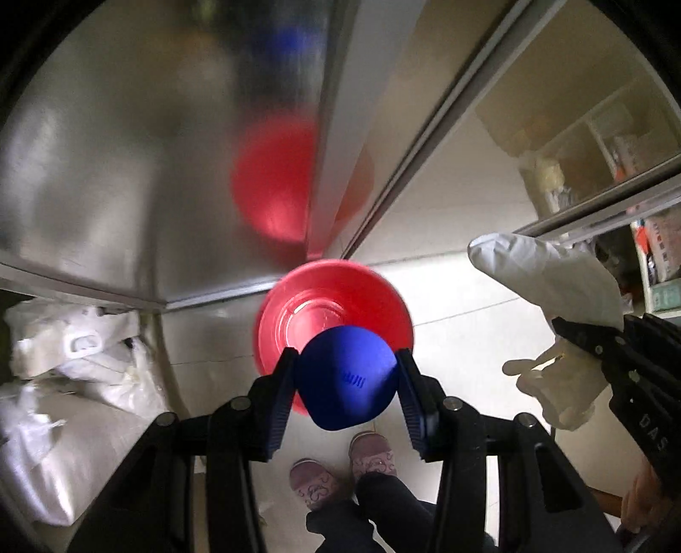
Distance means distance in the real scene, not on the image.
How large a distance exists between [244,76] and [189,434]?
0.425ft

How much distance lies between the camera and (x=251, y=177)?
0.486ft

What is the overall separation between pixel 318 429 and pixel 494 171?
0.584 meters

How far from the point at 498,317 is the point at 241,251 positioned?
690mm

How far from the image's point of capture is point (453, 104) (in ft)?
0.350

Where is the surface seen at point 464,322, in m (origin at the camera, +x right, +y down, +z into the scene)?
(0.319, 0.097, 0.632)

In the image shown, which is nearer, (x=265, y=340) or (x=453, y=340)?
(x=265, y=340)

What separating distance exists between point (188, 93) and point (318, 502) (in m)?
0.686

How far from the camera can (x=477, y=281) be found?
65.9cm

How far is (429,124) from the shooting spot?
124mm

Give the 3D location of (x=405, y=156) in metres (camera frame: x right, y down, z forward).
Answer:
(0.042, -0.089, 0.159)

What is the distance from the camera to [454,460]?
5.1 centimetres

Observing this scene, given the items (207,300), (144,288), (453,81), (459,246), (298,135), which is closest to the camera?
(453,81)

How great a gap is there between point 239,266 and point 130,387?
12.74 inches

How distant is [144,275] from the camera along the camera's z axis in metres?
0.258

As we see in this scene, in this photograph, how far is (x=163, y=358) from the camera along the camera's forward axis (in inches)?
19.23

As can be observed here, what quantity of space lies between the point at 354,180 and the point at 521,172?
0.582 ft

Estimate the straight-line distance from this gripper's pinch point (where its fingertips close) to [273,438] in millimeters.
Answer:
66

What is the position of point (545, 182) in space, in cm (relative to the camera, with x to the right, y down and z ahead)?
(24.3, -12.5, 22.5)

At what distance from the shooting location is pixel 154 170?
10.4 cm

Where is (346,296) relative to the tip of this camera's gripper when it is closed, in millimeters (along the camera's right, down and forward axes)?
(5, -15, 344)

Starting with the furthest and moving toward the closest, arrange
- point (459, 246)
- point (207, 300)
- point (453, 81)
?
point (459, 246) > point (207, 300) > point (453, 81)

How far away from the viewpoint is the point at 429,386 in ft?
0.280

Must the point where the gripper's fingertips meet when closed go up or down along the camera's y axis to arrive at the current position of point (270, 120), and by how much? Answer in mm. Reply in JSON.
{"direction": "up", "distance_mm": 113}

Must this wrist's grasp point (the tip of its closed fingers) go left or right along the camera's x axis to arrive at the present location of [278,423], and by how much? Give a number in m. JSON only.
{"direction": "left", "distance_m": 0.022}

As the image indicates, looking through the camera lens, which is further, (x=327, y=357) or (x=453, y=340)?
(x=453, y=340)

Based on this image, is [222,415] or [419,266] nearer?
[222,415]
